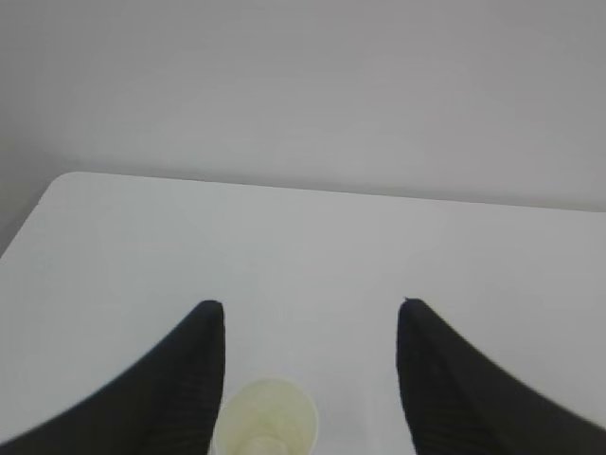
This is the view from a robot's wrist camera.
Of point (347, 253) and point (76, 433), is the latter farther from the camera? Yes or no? no
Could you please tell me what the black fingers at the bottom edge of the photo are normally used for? Gripping and holding objects
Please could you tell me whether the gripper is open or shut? Open
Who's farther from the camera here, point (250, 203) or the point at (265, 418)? point (250, 203)
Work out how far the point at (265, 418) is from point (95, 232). approx. 319 millimetres
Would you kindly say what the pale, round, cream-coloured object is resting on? The pale round object is on the flat white surface.
